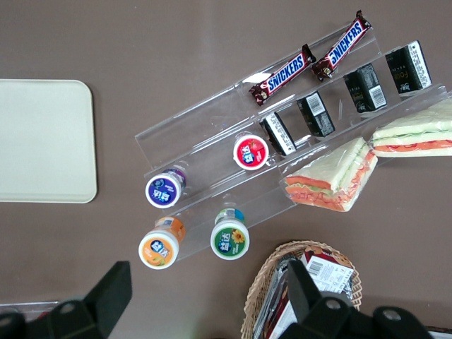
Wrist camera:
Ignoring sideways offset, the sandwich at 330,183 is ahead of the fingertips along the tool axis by 7.5 inches.
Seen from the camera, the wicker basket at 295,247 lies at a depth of 22.1 inches.
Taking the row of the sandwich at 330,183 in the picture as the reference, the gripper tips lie below it.
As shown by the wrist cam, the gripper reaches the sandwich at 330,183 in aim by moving up.
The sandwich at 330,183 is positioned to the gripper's right.
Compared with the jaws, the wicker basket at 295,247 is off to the right.
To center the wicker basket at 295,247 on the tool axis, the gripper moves 5.7 inches right and 6.2 inches down.
